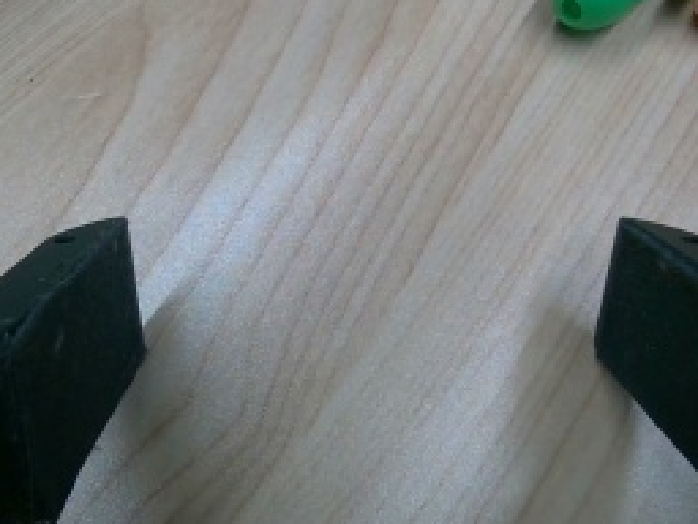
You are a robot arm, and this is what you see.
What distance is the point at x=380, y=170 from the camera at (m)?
about 0.115 m
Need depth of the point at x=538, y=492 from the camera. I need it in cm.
about 9.1 cm
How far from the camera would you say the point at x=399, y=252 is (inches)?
about 4.2 in
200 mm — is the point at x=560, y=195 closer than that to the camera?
yes
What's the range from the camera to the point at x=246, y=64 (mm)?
about 126 mm
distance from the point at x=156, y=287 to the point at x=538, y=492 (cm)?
about 7.1 cm
